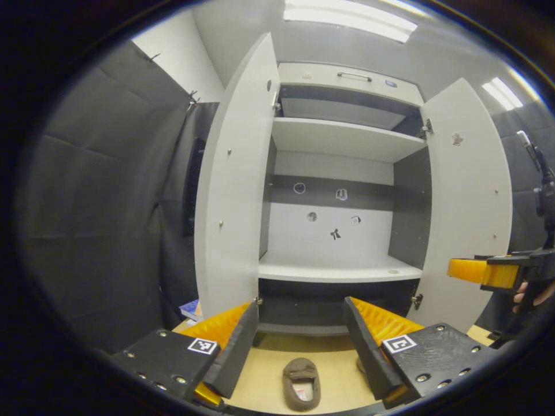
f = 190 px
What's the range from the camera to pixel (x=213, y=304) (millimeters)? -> About 185 millimeters from the camera.
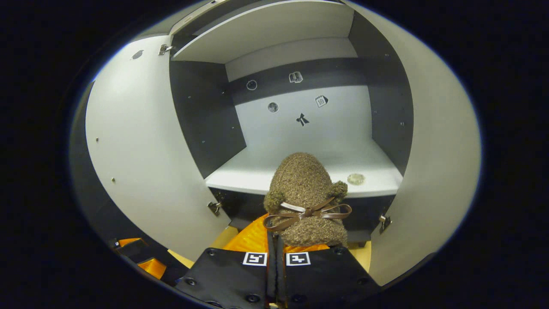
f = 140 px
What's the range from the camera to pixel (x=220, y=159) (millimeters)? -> About 443 millimeters from the camera.
